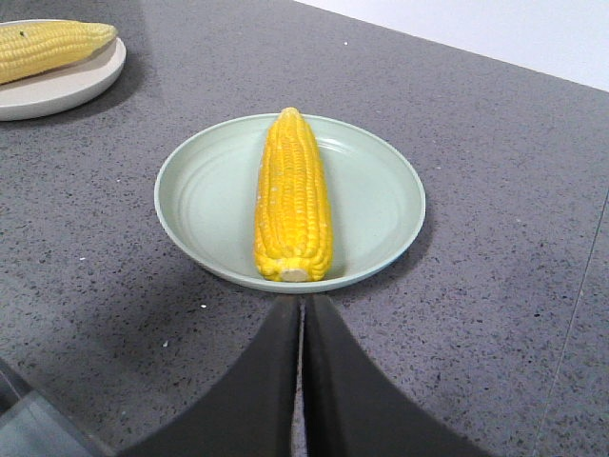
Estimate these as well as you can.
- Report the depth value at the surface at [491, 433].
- It's about 23.5 centimeters away.
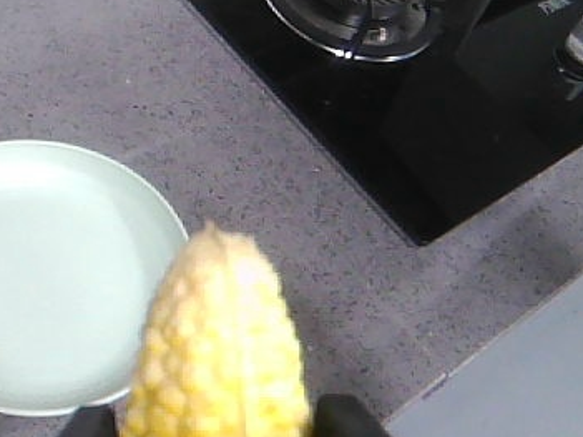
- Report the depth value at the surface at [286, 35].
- It's about 69.8 centimeters away.
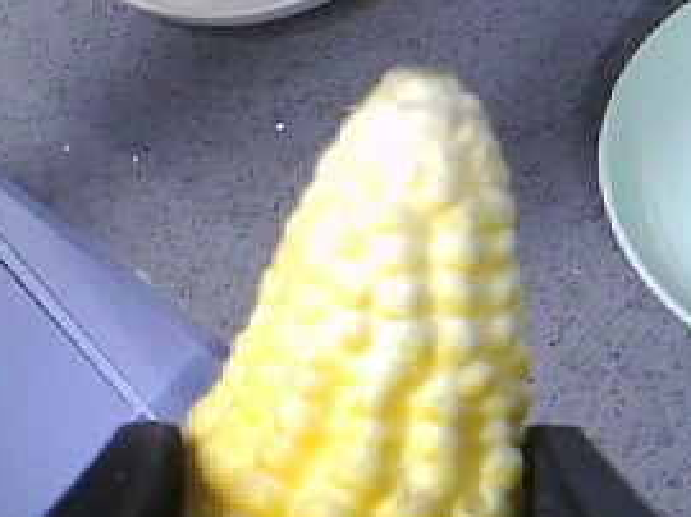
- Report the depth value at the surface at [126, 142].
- It's about 57.7 centimeters away.
